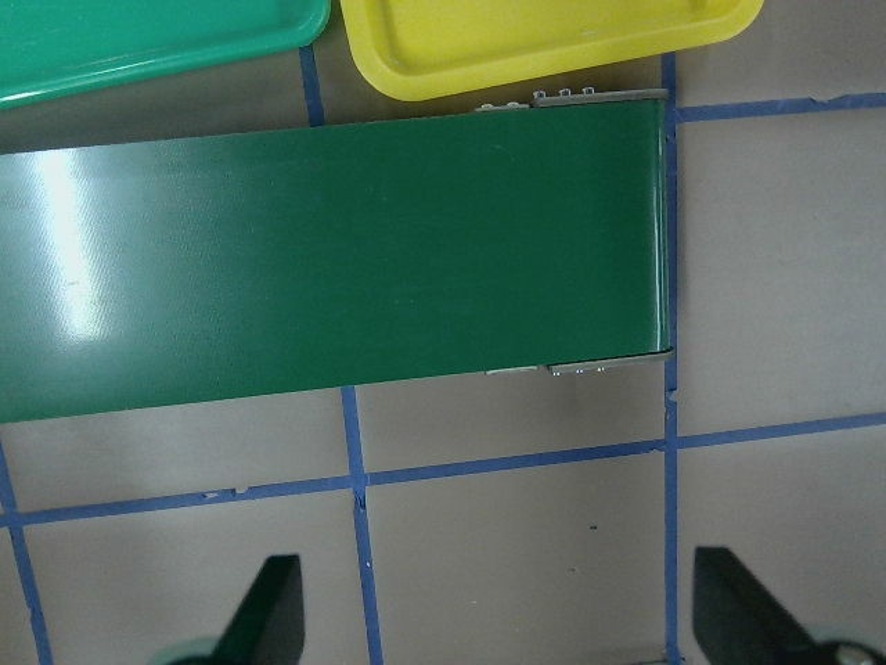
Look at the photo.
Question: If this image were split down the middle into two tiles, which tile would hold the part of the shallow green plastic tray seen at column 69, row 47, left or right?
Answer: Left.

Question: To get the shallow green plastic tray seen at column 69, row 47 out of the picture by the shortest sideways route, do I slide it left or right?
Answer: Left.

